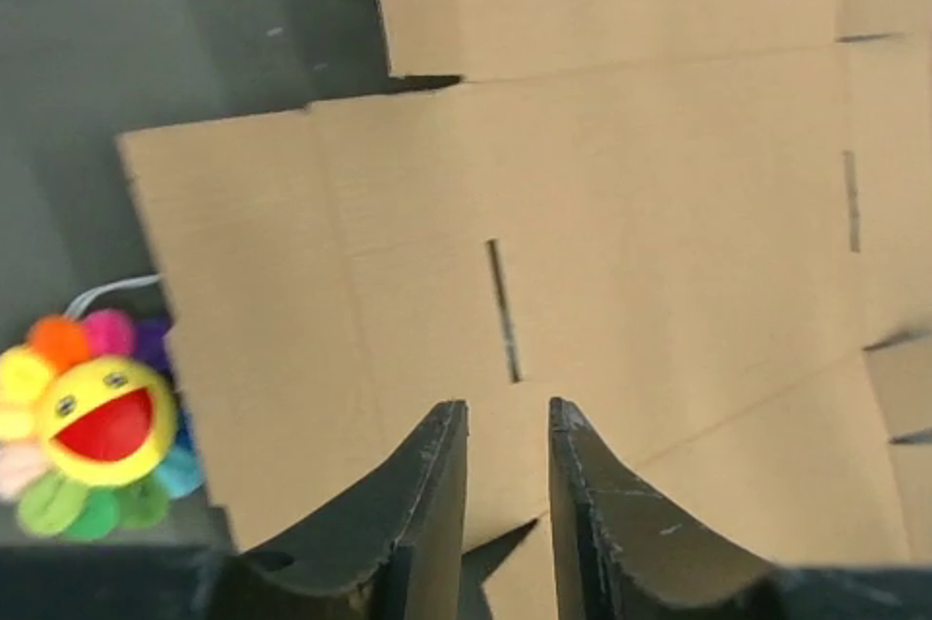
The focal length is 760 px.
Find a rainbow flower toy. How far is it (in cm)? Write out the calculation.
Position in the image: (84, 423)
Endpoints: (40, 321), (110, 530)
Size in pixels = sqrt((110 - 40)**2 + (530 - 321)**2) = 220 px
Real size ~ 6.9 cm
Depth = focal length * real size / size in pixels = 760 * 6.9 / 220 = 23.8 cm
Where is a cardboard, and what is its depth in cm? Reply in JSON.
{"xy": [715, 167], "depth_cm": 38.6}
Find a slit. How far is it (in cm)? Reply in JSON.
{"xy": [493, 245], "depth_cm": 29.4}
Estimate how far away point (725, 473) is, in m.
0.387
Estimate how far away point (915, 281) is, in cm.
49.1
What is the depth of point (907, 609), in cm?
3.2
